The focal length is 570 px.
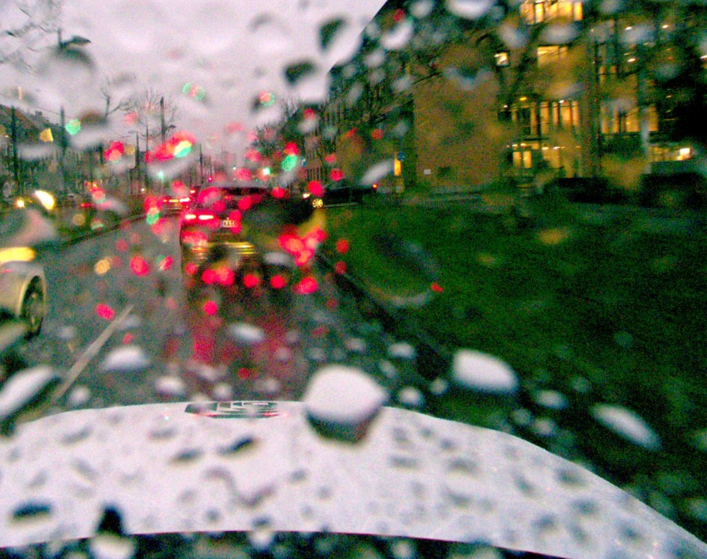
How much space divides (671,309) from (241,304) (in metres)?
4.98

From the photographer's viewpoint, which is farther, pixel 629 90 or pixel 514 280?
pixel 629 90

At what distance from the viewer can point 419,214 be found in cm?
1968

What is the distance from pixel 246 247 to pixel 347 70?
18.2 metres

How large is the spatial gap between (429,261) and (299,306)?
7.55ft

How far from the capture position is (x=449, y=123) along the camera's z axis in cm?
3976

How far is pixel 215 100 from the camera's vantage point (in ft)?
25.6

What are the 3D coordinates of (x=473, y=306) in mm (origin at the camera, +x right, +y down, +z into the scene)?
(1164, 242, 6450)

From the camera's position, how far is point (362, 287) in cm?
777

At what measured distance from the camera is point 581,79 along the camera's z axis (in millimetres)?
41171

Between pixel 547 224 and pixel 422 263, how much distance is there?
516 centimetres

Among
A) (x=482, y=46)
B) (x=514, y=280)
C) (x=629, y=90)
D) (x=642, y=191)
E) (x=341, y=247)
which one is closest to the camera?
(x=514, y=280)

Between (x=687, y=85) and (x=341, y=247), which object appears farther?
(x=687, y=85)

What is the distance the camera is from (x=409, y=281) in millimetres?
7821

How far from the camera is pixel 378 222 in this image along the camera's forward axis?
57.6ft

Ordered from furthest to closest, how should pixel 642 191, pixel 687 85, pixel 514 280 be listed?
pixel 687 85 > pixel 642 191 > pixel 514 280

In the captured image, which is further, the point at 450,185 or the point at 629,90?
the point at 450,185

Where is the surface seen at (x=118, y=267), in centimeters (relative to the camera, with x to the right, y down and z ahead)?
(-437, -16, 996)

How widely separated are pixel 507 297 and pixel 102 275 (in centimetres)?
613

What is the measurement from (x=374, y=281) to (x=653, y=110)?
668 inches

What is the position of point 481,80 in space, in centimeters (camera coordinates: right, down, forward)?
(833, -1332, 3962)

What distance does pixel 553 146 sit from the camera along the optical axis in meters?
46.7

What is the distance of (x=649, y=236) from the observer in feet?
35.3
